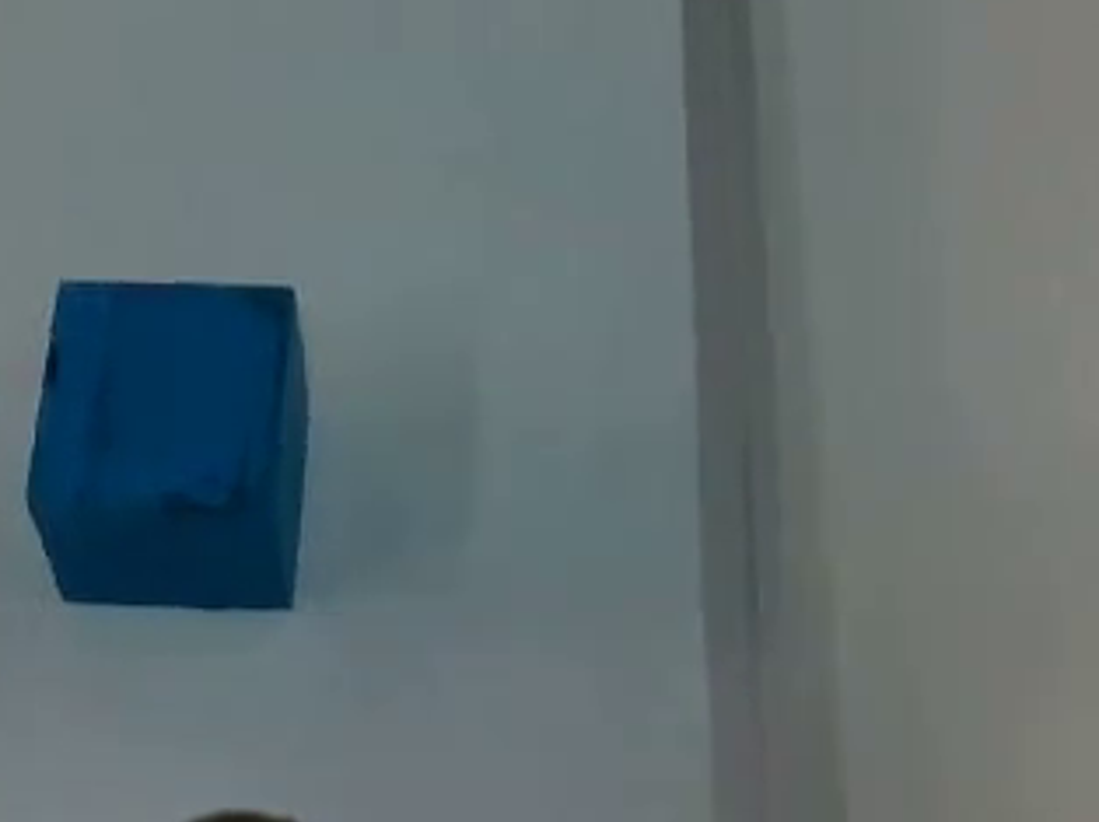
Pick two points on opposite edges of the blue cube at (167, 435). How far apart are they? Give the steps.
True span ≈ 6.8 cm
Opposite edges: (164, 605), (171, 284)
Span in the image = √((171 − 164)² + (605 − 284)²) = 321 px
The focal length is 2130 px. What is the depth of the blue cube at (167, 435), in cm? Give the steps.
Depth = focal length × true span / span in the image = 2130 × 6.8 / 321 = 45.1 cm
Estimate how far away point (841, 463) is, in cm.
46.1
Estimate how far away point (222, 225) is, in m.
0.501
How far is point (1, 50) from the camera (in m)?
0.534
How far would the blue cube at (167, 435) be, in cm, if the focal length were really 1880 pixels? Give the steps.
Depth = focal length × true span / span in the image = 1880 × 6.8 / 321 = 39.8 cm
